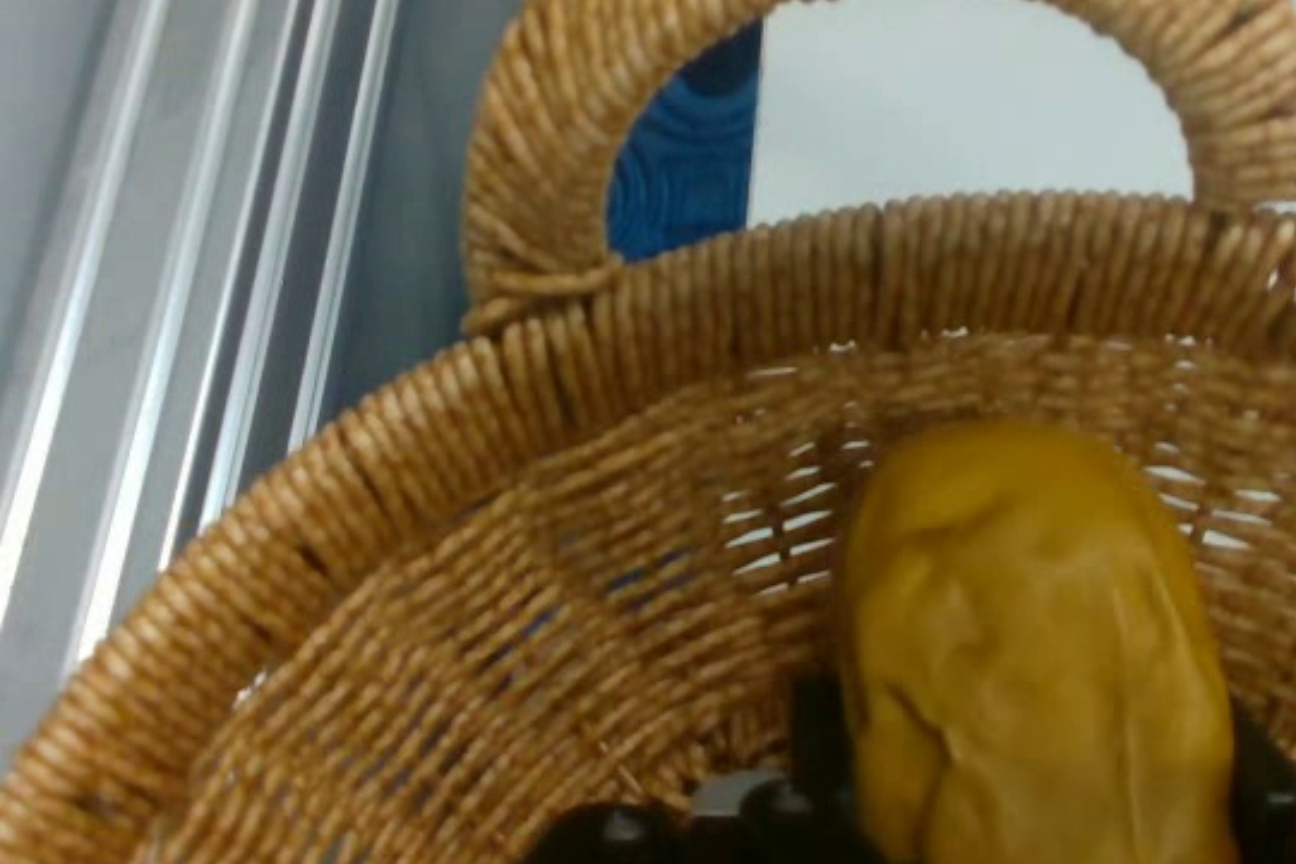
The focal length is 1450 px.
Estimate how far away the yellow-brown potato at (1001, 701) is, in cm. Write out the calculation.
Physical size ≈ 4.1 cm
Endpoints: (845, 714), (1228, 684)
Size in pixels = √((1228 − 845)² + (714 − 684)²) = 384 px
Distance = focal length × physical size ÷ size in pixels = 1450 × 4.1 ÷ 384 = 15.5 cm
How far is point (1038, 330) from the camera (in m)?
0.19
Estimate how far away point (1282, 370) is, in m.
0.19
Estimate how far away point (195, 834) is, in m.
0.20
